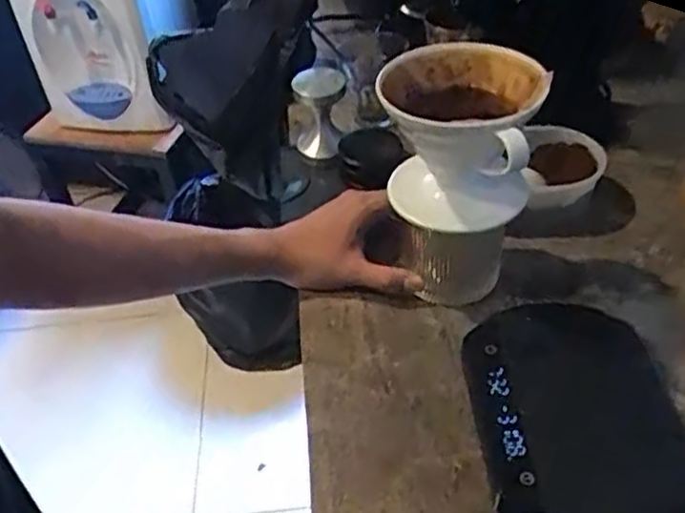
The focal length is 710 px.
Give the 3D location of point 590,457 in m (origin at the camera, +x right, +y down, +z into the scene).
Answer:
(0.174, 0.141, 0.502)

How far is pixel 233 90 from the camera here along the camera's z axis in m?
0.837

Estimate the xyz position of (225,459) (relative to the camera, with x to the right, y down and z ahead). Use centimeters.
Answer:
(-23.6, 40.9, 144.2)

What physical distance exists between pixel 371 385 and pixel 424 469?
7.3 cm

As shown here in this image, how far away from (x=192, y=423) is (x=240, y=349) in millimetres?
184

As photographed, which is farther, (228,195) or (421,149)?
(228,195)

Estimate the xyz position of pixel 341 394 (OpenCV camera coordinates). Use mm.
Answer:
(-1, 98, 509)

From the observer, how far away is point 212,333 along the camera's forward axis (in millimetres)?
1598

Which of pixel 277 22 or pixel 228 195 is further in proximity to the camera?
pixel 228 195

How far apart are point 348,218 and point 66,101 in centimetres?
123.7

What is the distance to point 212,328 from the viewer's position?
158.4 centimetres

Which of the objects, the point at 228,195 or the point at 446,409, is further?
the point at 228,195

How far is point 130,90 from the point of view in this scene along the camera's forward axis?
1572mm

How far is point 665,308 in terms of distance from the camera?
0.574 m

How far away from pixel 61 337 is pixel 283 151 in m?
0.903

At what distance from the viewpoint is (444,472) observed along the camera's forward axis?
0.464 meters

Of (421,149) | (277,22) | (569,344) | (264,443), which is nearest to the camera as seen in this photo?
(421,149)

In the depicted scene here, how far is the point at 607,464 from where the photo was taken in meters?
0.496

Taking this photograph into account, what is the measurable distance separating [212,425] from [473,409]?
108.4 cm

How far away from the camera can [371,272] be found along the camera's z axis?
0.579 metres

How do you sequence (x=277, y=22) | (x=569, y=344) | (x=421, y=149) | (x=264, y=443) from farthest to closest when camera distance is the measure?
1. (x=264, y=443)
2. (x=277, y=22)
3. (x=569, y=344)
4. (x=421, y=149)

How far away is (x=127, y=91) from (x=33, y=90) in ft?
0.808

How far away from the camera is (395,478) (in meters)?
0.458
